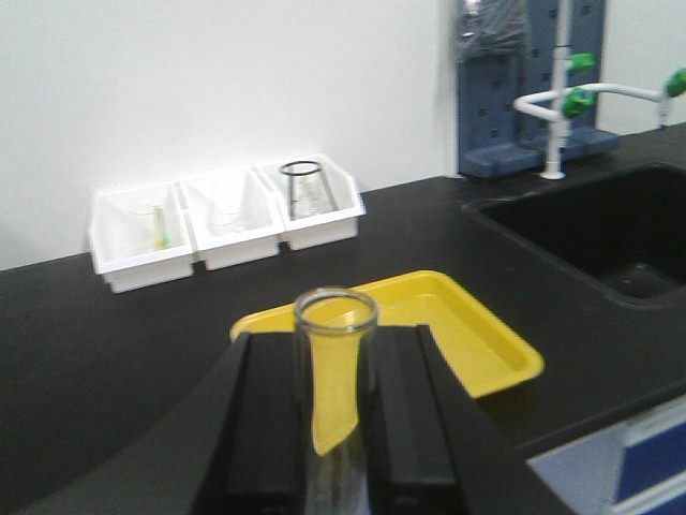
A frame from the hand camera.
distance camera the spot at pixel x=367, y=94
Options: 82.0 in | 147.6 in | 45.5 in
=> 45.5 in
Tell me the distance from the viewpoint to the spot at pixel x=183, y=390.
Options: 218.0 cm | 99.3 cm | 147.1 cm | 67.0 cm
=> 67.0 cm
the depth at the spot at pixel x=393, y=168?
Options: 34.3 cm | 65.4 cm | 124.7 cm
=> 124.7 cm
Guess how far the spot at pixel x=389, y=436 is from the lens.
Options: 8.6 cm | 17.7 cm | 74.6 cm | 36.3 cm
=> 8.6 cm
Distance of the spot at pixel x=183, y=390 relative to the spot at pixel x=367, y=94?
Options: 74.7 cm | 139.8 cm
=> 74.7 cm
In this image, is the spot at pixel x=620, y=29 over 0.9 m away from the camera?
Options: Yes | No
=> Yes
